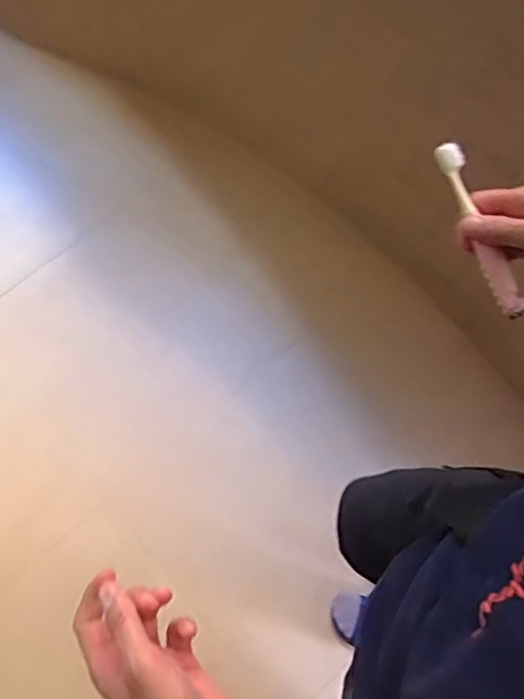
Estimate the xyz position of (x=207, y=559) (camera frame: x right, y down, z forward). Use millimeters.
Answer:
(-117, 446, 1326)

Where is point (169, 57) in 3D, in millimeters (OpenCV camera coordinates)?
(-226, -713, 1575)

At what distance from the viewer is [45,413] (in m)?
1.438

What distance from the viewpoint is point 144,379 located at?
150.3 cm

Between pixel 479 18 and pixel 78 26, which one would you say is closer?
pixel 479 18

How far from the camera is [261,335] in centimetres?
160.7

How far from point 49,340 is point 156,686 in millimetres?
1193

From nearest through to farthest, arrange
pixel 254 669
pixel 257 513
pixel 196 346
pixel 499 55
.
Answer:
1. pixel 499 55
2. pixel 254 669
3. pixel 257 513
4. pixel 196 346

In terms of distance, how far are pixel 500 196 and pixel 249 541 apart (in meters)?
1.034

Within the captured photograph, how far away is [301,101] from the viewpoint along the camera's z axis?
1462 millimetres

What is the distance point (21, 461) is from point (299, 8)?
3.611 ft

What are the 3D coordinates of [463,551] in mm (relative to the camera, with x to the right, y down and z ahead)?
(136, 136, 421)

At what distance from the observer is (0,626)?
1.292m

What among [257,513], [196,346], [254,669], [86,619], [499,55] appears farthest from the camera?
[196,346]

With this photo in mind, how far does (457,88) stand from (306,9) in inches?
13.87

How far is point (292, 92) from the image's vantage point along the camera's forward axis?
1.455 metres

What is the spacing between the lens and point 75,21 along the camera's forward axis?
5.277ft

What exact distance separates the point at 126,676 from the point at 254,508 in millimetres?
1014

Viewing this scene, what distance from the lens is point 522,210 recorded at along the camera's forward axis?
19.04 inches

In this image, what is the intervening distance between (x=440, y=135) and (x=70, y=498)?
3.432ft

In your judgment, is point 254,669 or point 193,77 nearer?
point 254,669

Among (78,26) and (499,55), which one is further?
(78,26)

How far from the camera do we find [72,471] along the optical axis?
4.556 ft
